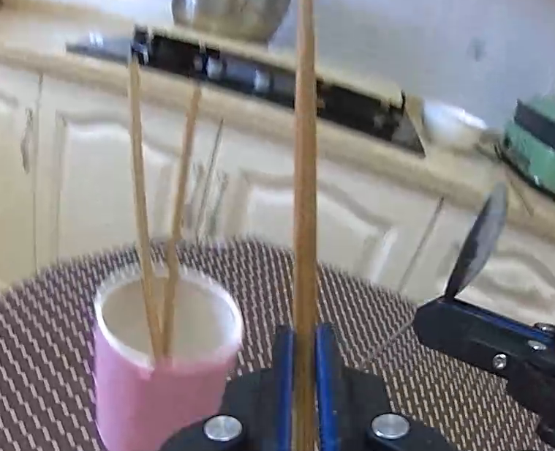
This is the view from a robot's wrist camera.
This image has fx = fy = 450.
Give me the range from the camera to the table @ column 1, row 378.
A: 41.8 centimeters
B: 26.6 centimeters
B

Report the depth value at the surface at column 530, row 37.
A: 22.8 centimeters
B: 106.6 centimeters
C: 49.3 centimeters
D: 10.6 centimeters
B

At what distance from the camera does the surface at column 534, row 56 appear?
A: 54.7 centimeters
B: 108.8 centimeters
B

